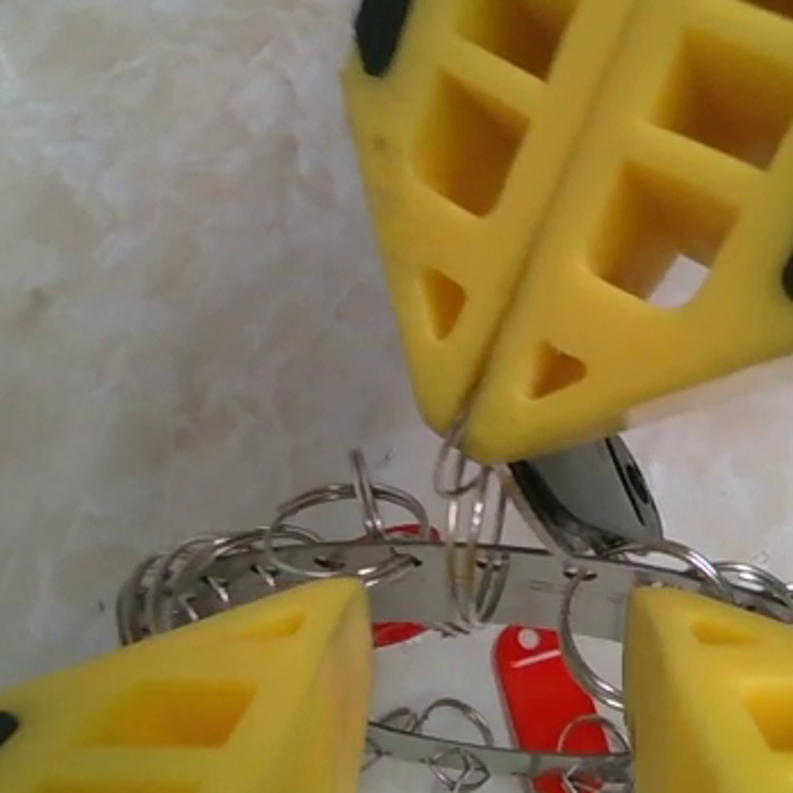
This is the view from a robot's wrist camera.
<question>From the wrist camera view, how far is the red key near (543, 698) from the fingertips? No need to be exact.</question>
<answer>16 centimetres</answer>
